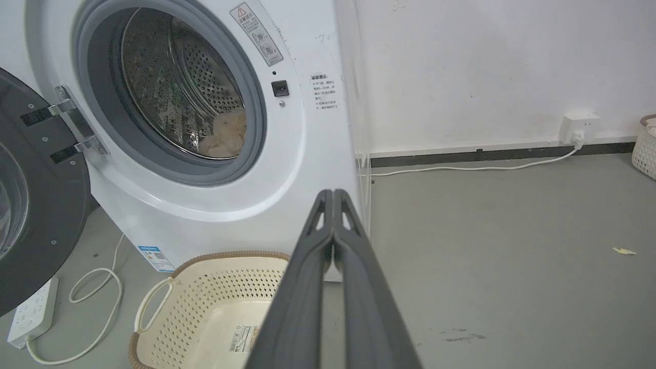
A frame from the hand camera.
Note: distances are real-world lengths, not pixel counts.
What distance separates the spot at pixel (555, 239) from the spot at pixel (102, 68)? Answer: 1059 mm
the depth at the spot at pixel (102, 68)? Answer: 438 mm
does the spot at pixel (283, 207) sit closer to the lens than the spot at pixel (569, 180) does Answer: yep
